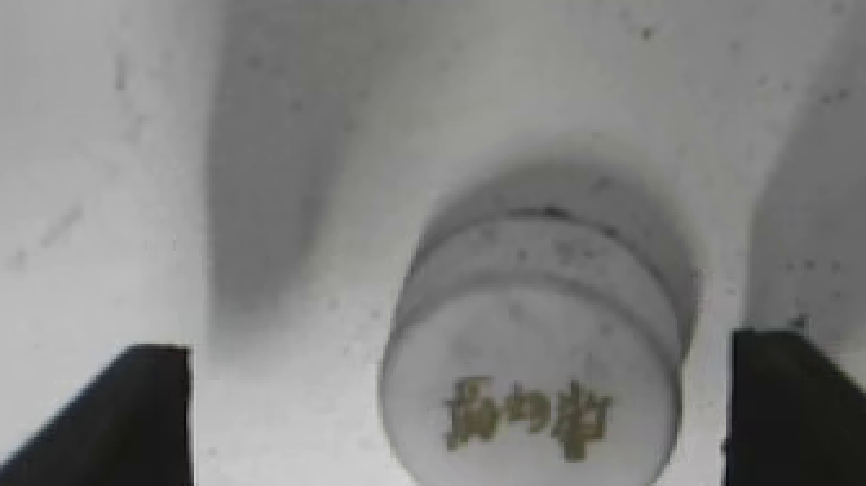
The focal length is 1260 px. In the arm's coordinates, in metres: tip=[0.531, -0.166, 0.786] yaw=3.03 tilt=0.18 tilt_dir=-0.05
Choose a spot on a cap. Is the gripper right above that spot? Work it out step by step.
Cap: at (533, 376)
Where the gripper would land: (462, 433)
Gap right in the picture ≈ 0.007 m
Gap up in the picture ≈ 0.010 m
Picture right, in the arm's axes = (cos(yaw), sin(yaw)) = (cos(3.03), sin(3.03)) = (-0.994, 0.111)
Picture up, in the arm's axes = (-sin(yaw), cos(yaw)) = (-0.111, -0.994)
Move = gap right · picture right + gap up · picture up = 0.007 · (-0.994, 0.111) + 0.010 · (-0.111, -0.994) = (-0.008, -0.009) m
Goal = tip + move = (0.531, -0.166) + (-0.008, -0.009) = (0.523, -0.175) m
Length of the move = √((-0.008)² + (-0.009)²) = 0.012 m
Lined up (within 0.02 m)? 0.012 < 0.02, so yes
